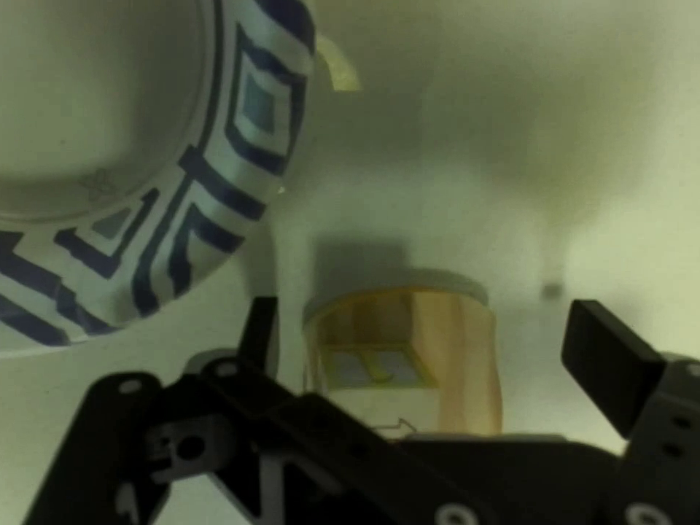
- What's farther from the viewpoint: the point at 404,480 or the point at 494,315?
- the point at 494,315
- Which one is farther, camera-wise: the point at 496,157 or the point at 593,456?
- the point at 496,157
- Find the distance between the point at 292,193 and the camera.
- 6.3 inches
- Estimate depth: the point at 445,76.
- 6.2 inches
